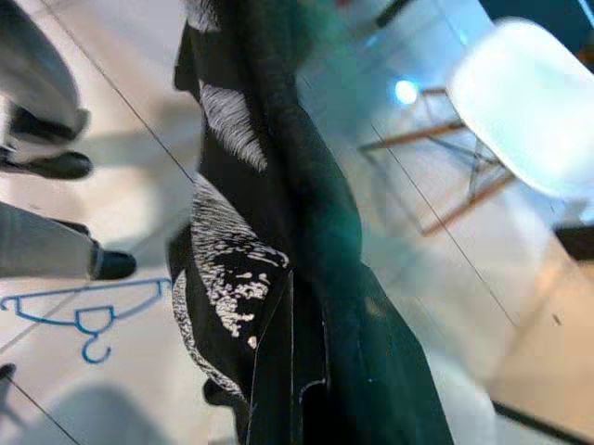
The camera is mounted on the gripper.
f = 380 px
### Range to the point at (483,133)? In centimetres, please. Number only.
79.8

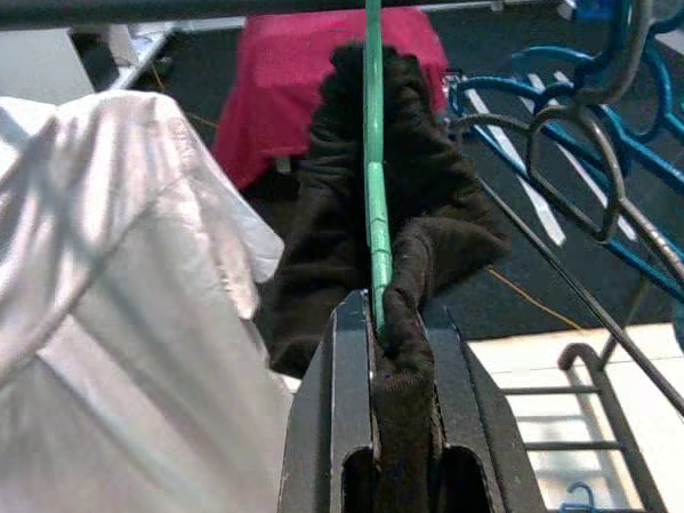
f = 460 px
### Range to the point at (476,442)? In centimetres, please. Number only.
6.7

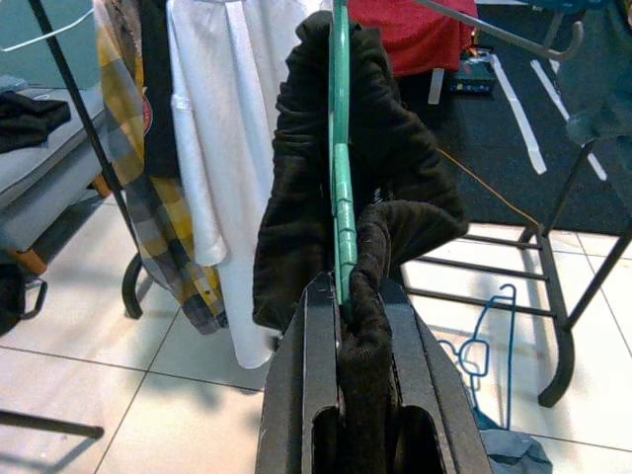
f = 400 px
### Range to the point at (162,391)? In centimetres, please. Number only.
94.0

